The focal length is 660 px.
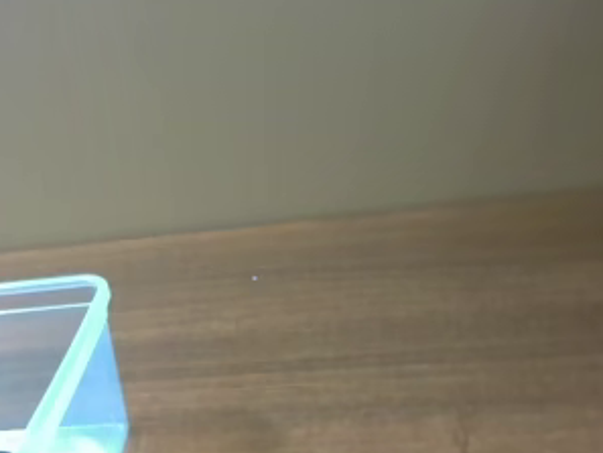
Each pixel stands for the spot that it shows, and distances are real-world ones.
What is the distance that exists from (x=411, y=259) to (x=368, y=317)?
0.091 m

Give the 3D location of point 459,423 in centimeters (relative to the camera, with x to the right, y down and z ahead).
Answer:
(8.7, 10.8, 36.1)

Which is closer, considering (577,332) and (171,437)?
(171,437)

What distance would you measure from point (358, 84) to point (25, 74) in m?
0.292

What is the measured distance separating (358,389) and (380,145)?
267mm

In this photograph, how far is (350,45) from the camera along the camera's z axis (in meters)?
0.563

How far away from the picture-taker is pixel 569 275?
486mm

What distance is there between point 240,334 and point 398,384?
125 mm

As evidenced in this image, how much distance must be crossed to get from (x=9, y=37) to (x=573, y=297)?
499mm

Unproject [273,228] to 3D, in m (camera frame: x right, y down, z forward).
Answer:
(-0.027, 0.002, 0.625)

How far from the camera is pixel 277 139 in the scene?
59.8 centimetres

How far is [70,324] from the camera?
1.171ft

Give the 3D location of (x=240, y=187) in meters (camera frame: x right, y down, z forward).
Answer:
(-0.057, -0.036, 0.618)

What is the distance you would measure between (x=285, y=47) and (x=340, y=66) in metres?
0.050

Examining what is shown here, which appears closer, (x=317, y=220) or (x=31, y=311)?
(x=31, y=311)

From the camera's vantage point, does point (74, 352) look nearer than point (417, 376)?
Yes

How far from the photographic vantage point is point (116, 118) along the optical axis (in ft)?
1.938

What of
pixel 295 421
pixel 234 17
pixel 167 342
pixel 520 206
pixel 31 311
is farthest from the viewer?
pixel 520 206

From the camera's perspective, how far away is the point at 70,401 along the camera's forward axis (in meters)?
0.269

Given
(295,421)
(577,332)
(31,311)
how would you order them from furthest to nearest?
(577,332) > (295,421) > (31,311)

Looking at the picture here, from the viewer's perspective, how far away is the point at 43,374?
1.213ft

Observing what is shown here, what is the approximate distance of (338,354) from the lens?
1.420 feet

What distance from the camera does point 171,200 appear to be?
2.045 feet
